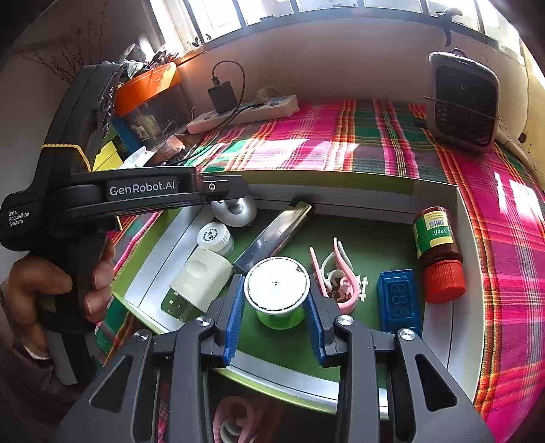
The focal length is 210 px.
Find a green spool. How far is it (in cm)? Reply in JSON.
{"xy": [278, 290], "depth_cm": 10.3}
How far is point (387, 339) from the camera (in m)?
0.066
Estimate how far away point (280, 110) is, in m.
0.344
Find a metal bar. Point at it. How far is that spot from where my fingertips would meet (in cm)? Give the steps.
Where the fingertips would meet: pixel (272, 286), depth ~ 12.9 cm
Metal bar: pixel (273, 236), depth ~ 15.6 cm
Ahead = object depth - fingertip depth = 15.6 - 12.9 = 2.7 cm
Right of the fingertips ~ 0.0 cm
Down from the fingertips ~ -3.1 cm
Straight-line distance = sqrt(ahead**2 + right**2 + down**2) = sqrt(2.7**2 + 0.0**2 + (-3.1)**2) = 4.1 cm
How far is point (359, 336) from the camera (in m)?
0.066
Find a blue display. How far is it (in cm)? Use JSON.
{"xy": [399, 300], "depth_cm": 9.7}
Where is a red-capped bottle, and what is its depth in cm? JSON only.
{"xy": [438, 250], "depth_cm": 9.2}
